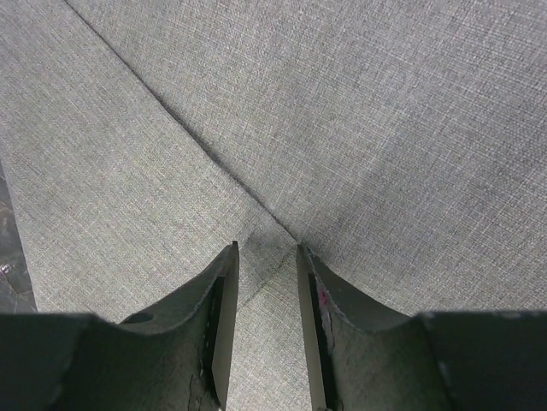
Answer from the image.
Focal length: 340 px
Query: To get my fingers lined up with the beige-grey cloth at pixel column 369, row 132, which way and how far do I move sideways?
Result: Right 4.2 centimetres
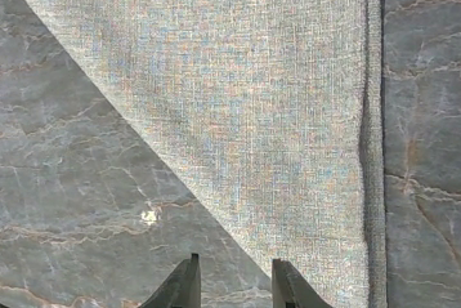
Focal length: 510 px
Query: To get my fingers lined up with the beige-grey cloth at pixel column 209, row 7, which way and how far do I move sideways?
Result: Left 1.1 centimetres
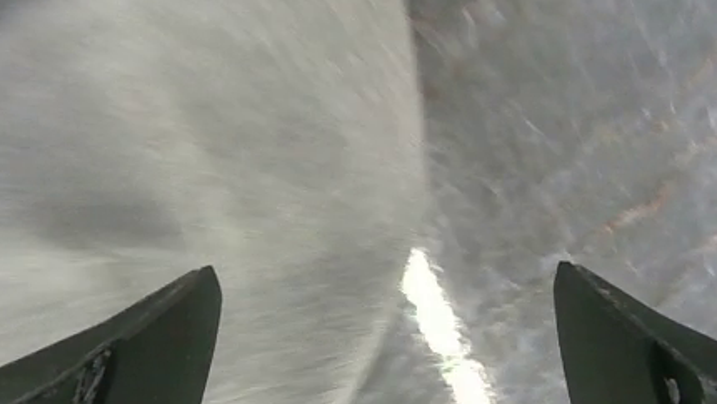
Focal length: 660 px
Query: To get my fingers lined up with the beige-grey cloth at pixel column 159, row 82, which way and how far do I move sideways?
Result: Left 6.3 centimetres
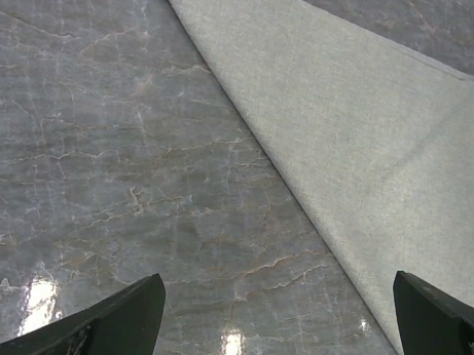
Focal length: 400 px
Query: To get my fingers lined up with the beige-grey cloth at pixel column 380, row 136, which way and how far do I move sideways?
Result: Right 11.0 centimetres
